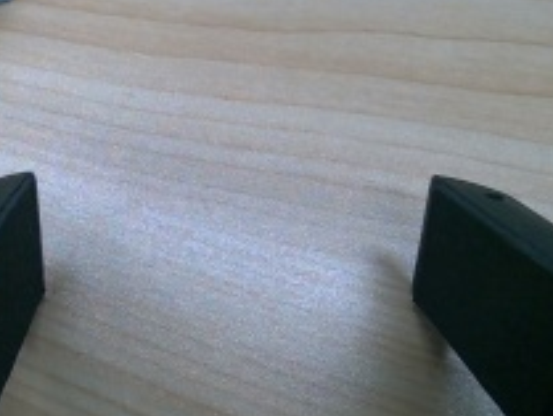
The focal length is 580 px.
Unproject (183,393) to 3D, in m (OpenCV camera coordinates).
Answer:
(-0.015, 0.031, 0.094)

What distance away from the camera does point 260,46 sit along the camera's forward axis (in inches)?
5.14

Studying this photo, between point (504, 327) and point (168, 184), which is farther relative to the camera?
point (168, 184)

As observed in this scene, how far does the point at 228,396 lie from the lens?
0.095m

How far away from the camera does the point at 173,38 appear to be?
12.9cm

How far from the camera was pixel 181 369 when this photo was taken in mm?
96

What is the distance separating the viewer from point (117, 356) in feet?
0.312

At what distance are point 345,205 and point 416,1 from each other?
0.197 ft

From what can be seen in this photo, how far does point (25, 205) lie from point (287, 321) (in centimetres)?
4.9

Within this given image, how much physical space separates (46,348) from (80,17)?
7.7 centimetres

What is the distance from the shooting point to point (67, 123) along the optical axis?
0.115 metres

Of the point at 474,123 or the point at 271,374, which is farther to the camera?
the point at 474,123

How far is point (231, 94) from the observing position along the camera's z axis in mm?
123

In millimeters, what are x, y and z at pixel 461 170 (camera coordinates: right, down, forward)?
(36, -8, 122)

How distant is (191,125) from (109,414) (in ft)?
0.192

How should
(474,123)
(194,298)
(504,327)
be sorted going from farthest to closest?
(474,123), (194,298), (504,327)

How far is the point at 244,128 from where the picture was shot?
120 millimetres

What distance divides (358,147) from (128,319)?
0.058 meters

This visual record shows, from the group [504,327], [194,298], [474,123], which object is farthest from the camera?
[474,123]

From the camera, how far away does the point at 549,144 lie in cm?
12.8

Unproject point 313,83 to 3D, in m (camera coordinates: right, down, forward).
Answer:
(0.008, -0.027, 0.128)

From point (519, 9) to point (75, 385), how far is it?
13.0cm

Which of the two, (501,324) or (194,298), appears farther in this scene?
(194,298)
